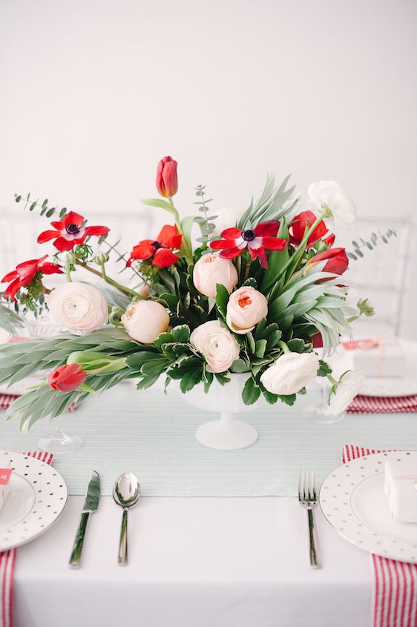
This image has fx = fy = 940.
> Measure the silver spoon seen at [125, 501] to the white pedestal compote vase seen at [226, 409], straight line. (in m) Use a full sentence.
The real-world distance between the silver spoon seen at [125, 501] and the white pedestal compote vase seen at [226, 409] is approximately 0.28 m.
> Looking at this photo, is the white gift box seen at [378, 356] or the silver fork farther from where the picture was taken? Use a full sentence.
Between the white gift box seen at [378, 356] and the silver fork, the object deeper in the scene is the white gift box.
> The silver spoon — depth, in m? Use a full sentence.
The silver spoon appears at a camera distance of 1.70 m.
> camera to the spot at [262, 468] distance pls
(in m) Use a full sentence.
From the lens, the spot at [262, 468] is about 1.83 m away.
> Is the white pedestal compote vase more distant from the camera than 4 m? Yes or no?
No
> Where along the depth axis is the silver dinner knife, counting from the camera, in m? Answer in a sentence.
The distance between the camera and the silver dinner knife comes out to 1.65 m.
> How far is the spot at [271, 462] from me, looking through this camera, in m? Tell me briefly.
The spot at [271, 462] sits 1.85 m from the camera.
